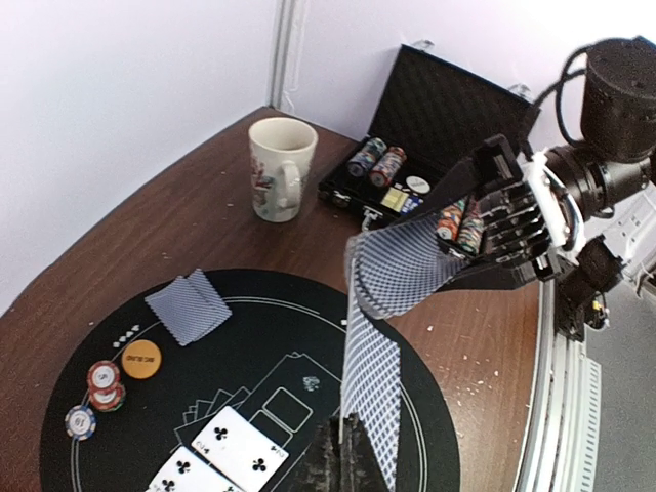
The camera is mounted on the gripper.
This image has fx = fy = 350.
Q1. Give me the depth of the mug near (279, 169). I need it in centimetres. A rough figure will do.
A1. About 44 centimetres.

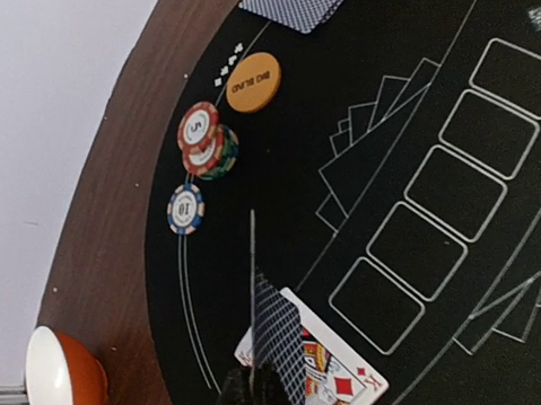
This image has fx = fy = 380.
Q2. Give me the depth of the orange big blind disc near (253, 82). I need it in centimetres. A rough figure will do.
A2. About 27 centimetres.

